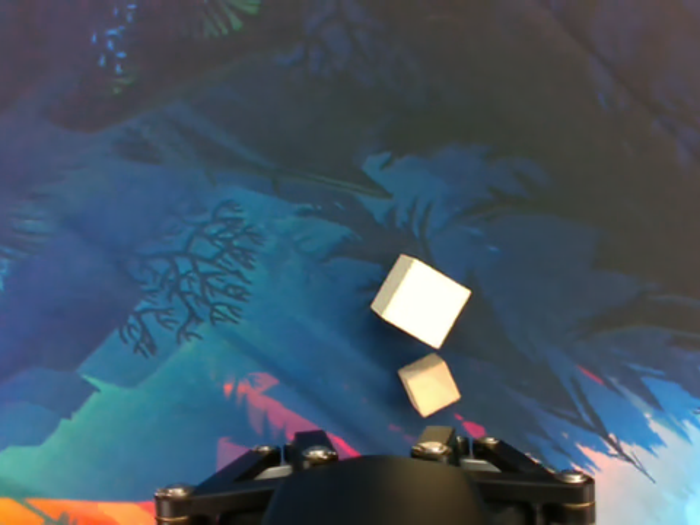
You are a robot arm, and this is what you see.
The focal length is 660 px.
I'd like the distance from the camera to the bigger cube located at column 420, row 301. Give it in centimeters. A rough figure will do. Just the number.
29
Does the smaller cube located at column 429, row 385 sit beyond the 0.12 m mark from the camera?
yes
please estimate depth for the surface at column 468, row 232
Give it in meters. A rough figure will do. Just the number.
0.32
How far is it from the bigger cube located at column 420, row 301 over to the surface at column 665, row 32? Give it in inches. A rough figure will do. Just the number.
7
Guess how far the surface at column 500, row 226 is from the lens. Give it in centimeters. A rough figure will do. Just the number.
32
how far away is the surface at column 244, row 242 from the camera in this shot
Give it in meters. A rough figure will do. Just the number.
0.31
